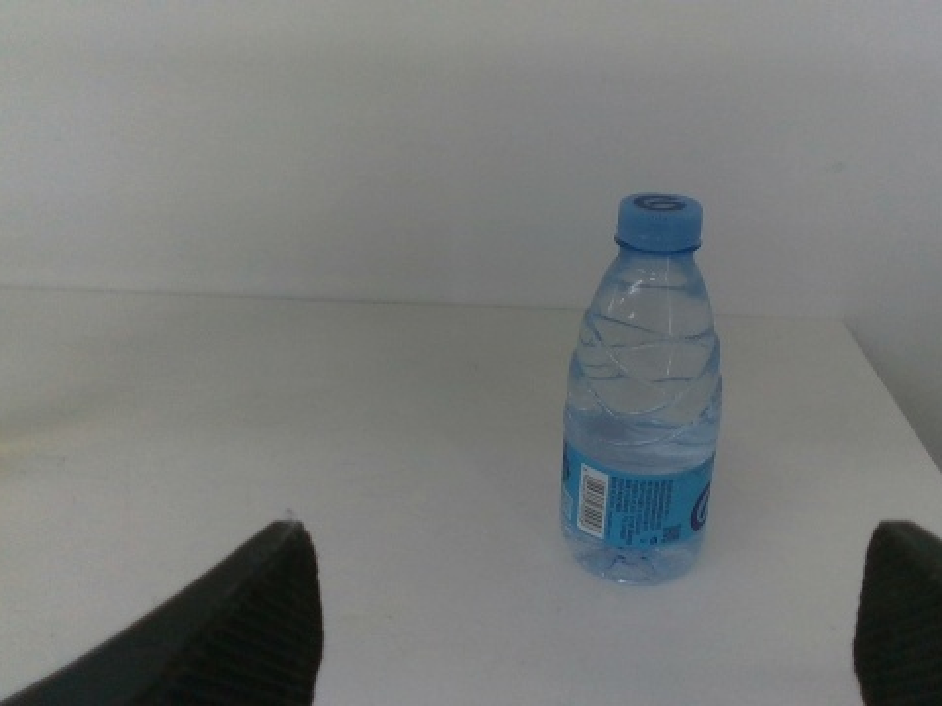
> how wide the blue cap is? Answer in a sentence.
The width of the blue cap is 30 mm.
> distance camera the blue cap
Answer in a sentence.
Relative to the camera, the blue cap sits at a depth of 326 mm.
